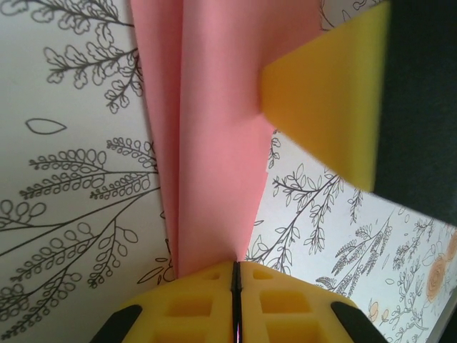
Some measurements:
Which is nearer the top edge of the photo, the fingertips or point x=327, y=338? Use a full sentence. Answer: The fingertips are closer to the top edge than point x=327, y=338.
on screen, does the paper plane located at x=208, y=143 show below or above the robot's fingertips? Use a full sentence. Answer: The paper plane located at x=208, y=143 appears above the robot's fingertips in the photo.
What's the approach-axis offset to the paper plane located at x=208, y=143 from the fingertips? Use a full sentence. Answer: Projected onto the approach axis, the distance from the fingertips to the paper plane located at x=208, y=143 comes to 0.6cm.
